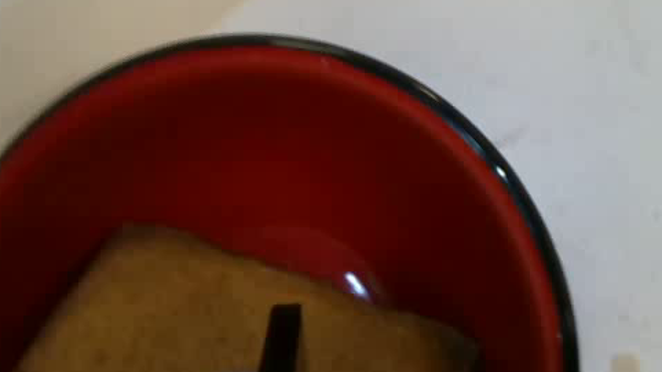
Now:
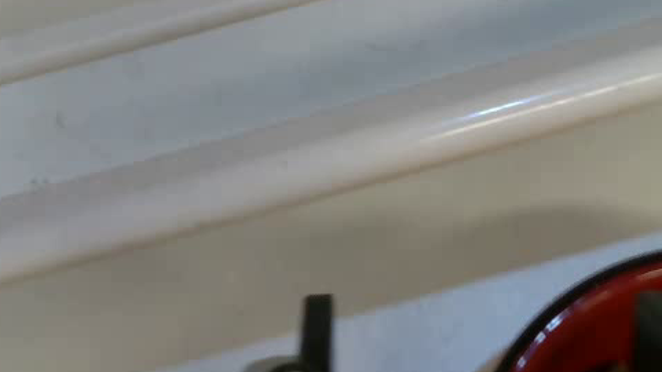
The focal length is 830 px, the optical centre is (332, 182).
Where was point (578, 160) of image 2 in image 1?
[72, 28]
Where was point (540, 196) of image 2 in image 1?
[45, 82]
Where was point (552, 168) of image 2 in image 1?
[49, 48]
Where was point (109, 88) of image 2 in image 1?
out of view
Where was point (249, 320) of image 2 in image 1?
out of view
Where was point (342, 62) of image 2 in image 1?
out of view
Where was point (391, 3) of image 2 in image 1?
out of view
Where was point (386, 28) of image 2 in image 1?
out of view
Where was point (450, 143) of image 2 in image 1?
out of view
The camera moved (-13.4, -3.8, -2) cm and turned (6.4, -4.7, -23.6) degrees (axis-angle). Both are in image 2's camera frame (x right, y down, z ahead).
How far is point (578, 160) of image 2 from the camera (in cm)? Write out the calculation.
Same point in image 1: (72, 28)
Lens distortion: small
Corrected for the turn = (72, 28) rotated by (-6.4, 4.7, 23.6) degrees = (209, 48)
Parallax in x = 209 - 578 = -369 px
Pixels from centre = 209 - 332 = -123 px
Depth = (focal length * move right - pixels from centre * move ahead) / parallax = (830 * (-13.4) - (-123) * (-2)) / (-369) = (-11122 - 246) / (-369) = -11368 / (-369) = 30.8 cm
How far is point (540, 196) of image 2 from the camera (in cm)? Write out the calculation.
Same point in image 1: (45, 82)
Lens distortion: small
Corrected for the turn = (45, 82) rotated by (-6.4, 4.7, 23.6) degrees = (164, 85)
Parallax in x = 164 - 540 = -376 px
Pixels from centre = 164 - 332 = -168 px
Depth = (focal length * move right - pixels from centre * move ahead) / parallax = (830 * (-13.4) - (-168) * (-2)) / (-376) = (-11122 - 336) / (-376) = -11458 / (-376) = 30.5 cm
